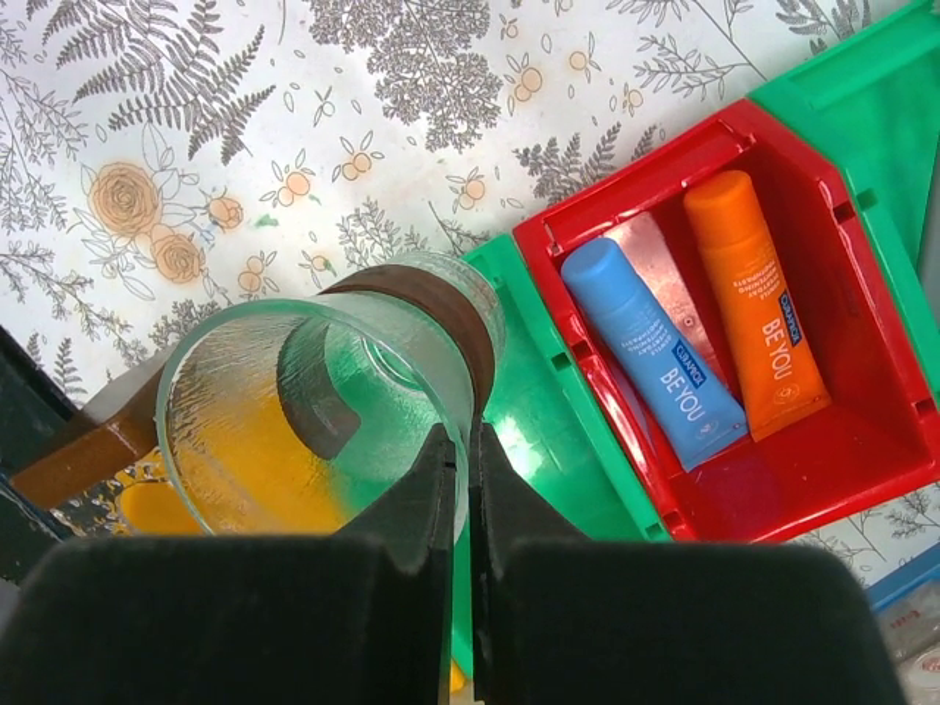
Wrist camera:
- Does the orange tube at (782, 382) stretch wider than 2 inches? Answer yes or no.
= No.
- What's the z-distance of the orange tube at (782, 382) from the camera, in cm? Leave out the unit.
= 29.4
